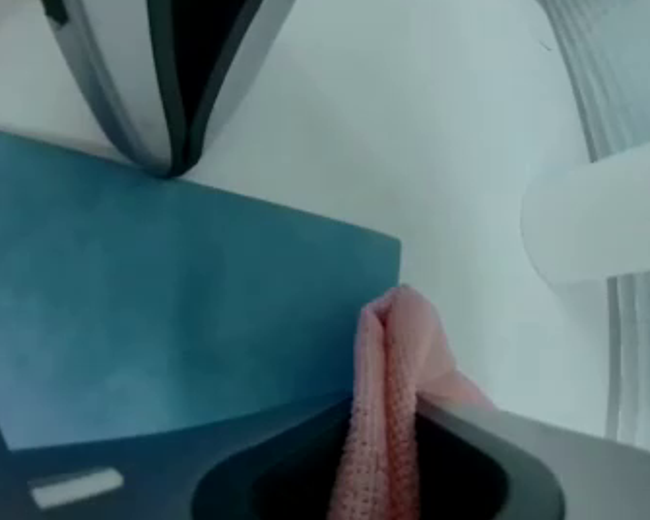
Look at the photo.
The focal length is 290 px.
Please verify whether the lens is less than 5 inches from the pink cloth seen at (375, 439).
yes
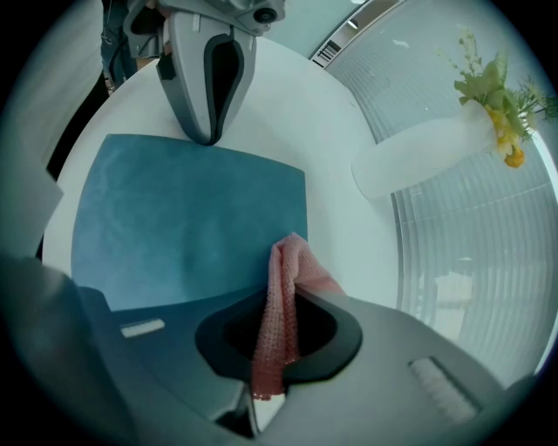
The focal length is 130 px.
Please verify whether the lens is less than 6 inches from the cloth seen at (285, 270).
yes
